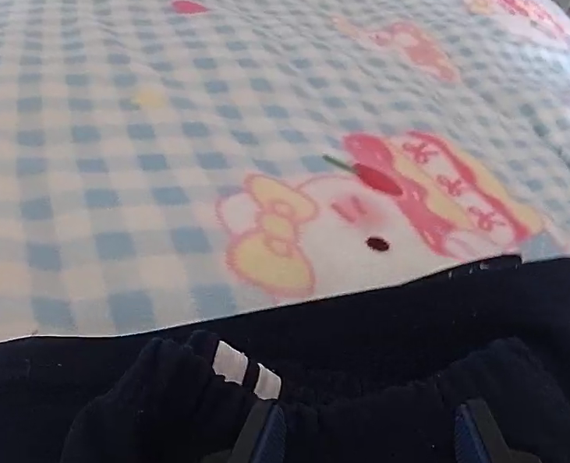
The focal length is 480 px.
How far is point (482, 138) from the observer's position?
40.2 cm

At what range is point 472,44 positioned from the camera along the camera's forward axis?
1.760ft

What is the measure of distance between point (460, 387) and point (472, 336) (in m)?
0.035

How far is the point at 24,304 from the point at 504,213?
27.1 centimetres

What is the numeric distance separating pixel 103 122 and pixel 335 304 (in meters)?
0.163

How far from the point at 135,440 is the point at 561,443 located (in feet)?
0.385

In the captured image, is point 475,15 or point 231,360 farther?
point 475,15

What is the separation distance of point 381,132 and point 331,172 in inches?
3.33

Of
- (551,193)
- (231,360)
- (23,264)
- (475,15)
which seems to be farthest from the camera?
(475,15)

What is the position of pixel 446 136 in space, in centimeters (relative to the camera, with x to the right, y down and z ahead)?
(12.1, -7.6, 35.0)

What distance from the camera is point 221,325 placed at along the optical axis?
0.504 ft

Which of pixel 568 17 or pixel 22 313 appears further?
pixel 568 17

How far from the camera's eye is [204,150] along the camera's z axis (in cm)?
24.5

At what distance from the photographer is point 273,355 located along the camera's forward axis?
149mm

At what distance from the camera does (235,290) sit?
179 millimetres

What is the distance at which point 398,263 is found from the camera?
0.225 m

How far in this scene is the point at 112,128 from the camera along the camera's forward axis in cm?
23.9

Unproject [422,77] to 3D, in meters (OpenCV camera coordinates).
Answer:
(0.128, -0.153, 0.440)

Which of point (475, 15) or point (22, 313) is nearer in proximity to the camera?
point (22, 313)

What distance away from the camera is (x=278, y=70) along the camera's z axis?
34.2 centimetres

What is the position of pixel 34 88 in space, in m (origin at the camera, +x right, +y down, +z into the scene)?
(-0.150, -0.087, 0.248)

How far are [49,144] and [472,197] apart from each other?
25.5cm

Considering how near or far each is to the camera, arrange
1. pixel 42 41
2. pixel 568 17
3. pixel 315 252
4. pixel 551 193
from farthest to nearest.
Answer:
pixel 568 17 → pixel 551 193 → pixel 42 41 → pixel 315 252
